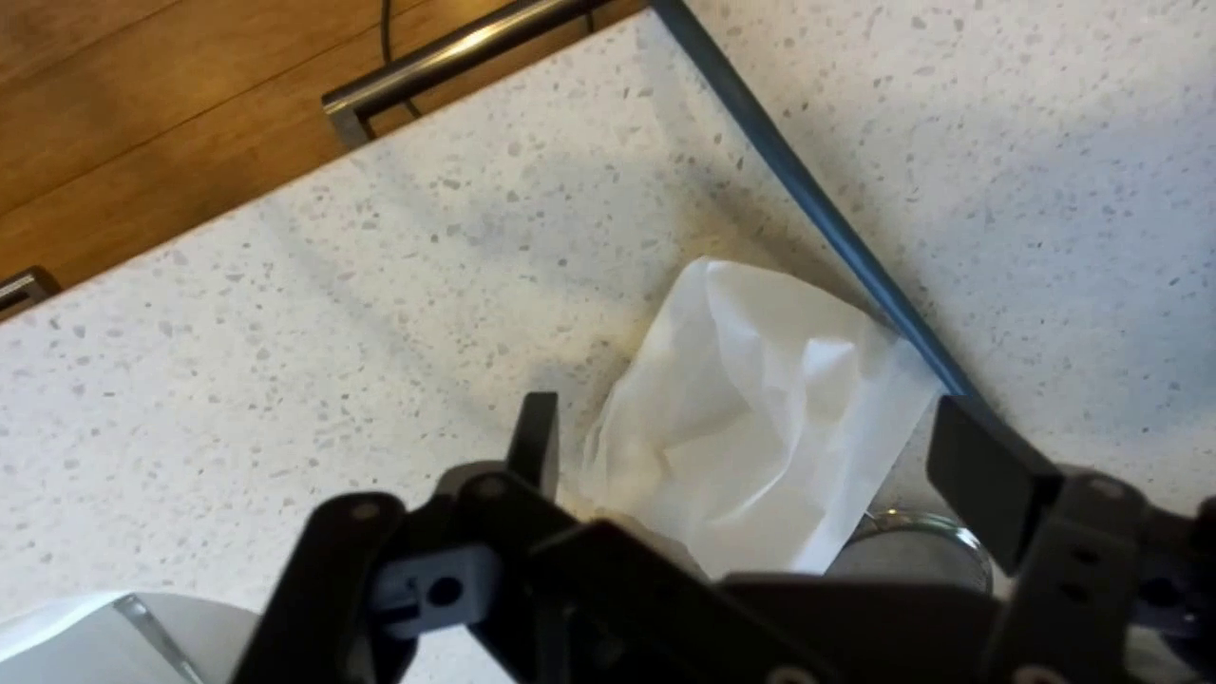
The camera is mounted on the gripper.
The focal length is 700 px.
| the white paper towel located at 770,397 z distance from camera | 233 mm. |
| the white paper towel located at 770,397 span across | 105 mm. |
